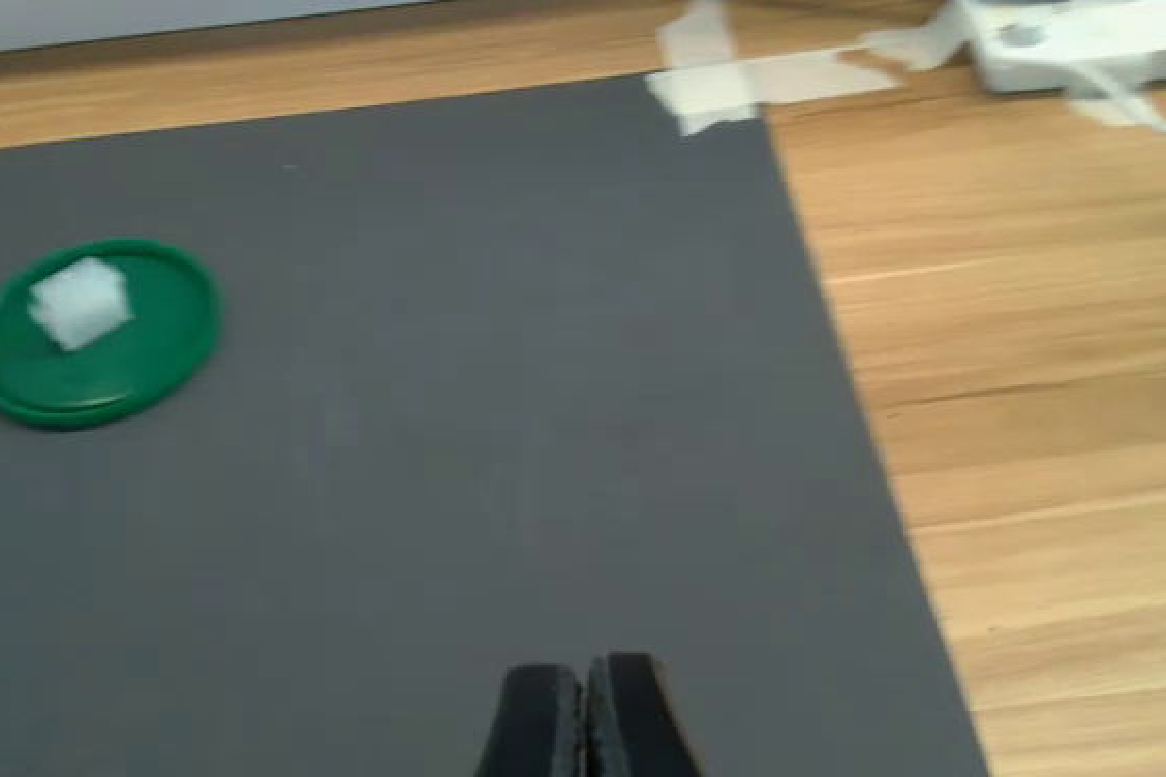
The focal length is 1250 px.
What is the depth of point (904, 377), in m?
0.426
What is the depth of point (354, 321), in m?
0.459
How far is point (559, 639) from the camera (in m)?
0.370
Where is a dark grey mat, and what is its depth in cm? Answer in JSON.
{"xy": [482, 434], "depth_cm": 42.1}
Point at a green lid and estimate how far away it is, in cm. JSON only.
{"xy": [151, 360], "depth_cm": 44.7}
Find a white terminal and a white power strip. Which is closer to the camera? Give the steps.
White terminal: at (77, 304), depth ≈ 44.5 cm
White power strip: at (1080, 40), depth ≈ 50.9 cm
Depths: 44.5 < 50.9
Closer: white terminal
